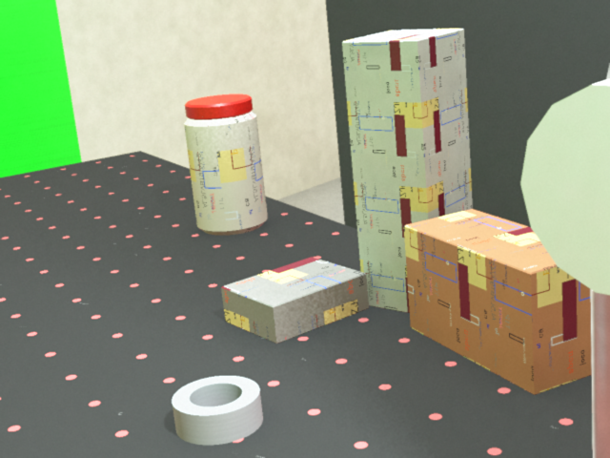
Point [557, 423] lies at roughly 55 centimeters from the camera.
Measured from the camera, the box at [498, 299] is 60 centimeters away.
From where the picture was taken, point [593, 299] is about 37 centimeters away.
